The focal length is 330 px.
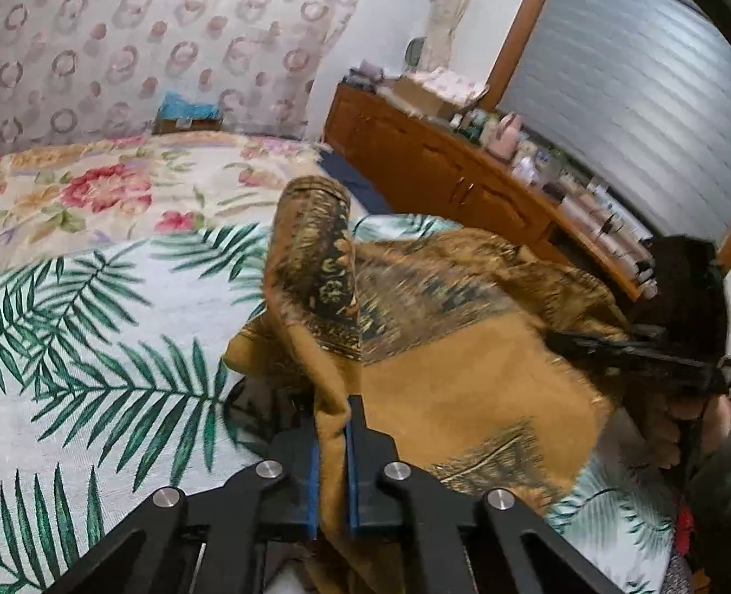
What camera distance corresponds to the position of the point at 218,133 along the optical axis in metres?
1.10

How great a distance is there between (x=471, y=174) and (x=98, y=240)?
130.9 cm

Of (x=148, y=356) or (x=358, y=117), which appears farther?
(x=358, y=117)

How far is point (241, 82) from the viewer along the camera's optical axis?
1.42 meters

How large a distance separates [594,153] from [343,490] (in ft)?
5.82

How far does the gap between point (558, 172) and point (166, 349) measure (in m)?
1.67

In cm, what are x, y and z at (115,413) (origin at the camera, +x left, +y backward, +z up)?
(10.8, -11.0, -4.9)

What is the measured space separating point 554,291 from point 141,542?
289 millimetres

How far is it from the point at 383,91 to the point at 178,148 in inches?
44.87

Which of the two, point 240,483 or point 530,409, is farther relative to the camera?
point 530,409

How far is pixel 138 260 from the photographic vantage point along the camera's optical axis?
0.17m

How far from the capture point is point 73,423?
96mm

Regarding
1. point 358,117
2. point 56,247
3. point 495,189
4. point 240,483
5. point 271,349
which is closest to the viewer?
point 240,483

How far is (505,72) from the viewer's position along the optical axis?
1.42m

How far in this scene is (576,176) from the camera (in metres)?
1.34

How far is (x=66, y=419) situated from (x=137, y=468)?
4.2cm

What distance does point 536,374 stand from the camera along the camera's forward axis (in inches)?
7.40

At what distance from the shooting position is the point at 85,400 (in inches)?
4.16

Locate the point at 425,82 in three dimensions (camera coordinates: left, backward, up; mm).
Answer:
(-331, -1467, 1111)

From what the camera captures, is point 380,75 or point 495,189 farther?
point 380,75

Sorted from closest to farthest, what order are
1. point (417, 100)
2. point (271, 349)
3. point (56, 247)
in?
point (271, 349) → point (56, 247) → point (417, 100)

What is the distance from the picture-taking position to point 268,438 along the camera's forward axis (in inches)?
5.30

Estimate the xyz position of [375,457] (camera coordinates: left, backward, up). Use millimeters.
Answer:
(-4, -87, -45)
